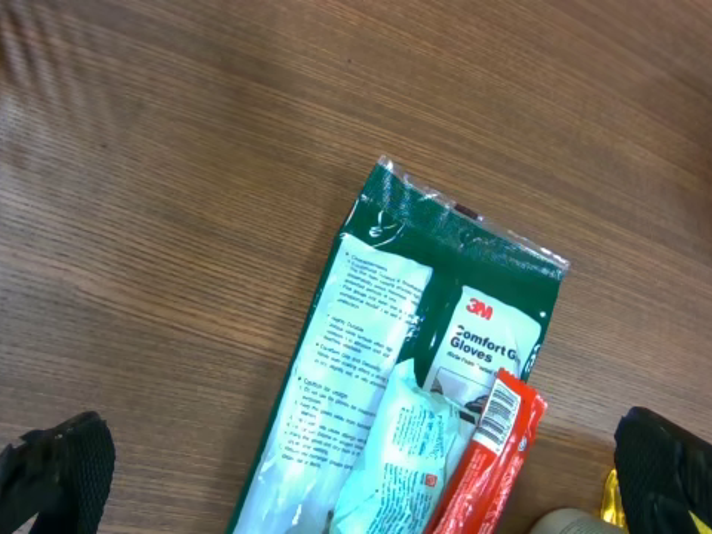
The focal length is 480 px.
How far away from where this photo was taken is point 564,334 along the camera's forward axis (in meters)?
0.302

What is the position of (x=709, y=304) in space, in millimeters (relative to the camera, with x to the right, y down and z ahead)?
(260, 28, 346)

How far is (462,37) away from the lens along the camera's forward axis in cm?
30.8

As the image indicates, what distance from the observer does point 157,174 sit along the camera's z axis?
239 millimetres

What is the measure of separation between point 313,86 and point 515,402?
0.200 m

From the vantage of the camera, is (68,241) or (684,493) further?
(68,241)

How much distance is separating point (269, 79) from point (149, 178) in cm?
8.5

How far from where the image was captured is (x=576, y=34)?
0.339 metres

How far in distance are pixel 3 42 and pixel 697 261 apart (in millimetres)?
446

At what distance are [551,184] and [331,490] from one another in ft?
0.754

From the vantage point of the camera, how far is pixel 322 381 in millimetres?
235

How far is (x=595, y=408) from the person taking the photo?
30.2cm

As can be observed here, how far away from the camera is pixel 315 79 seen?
273 mm

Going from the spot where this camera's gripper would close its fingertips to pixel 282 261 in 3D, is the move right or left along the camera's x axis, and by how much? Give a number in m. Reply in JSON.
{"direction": "left", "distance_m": 0.039}

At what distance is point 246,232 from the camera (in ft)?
0.818

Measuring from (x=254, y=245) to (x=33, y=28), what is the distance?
0.477ft

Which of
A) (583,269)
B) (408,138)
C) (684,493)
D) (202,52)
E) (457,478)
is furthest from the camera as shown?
(583,269)

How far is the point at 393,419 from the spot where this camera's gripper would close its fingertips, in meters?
0.130

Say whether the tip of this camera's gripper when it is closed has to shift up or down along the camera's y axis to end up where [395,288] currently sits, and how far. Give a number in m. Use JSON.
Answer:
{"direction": "up", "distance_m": 0.023}

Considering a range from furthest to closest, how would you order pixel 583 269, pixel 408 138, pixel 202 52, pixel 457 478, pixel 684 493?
pixel 583 269, pixel 408 138, pixel 202 52, pixel 457 478, pixel 684 493

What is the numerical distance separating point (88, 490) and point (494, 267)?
232 mm

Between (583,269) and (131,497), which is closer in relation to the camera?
(131,497)

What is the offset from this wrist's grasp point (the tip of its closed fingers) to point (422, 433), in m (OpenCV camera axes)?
(0.029, 0.042, 0.124)

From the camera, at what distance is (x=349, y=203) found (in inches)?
10.58

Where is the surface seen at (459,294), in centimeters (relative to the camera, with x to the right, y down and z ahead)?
(5.7, 1.5, 26.2)

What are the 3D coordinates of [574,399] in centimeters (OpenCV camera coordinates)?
(13.8, 8.3, 29.8)

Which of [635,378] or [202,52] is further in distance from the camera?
[635,378]
